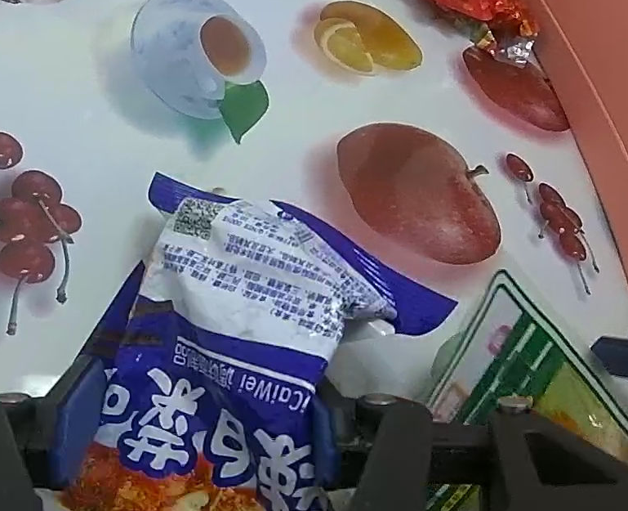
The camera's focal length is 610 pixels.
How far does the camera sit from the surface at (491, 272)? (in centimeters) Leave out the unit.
27
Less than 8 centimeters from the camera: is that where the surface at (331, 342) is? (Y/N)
N
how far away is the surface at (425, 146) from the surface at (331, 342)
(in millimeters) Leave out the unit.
195
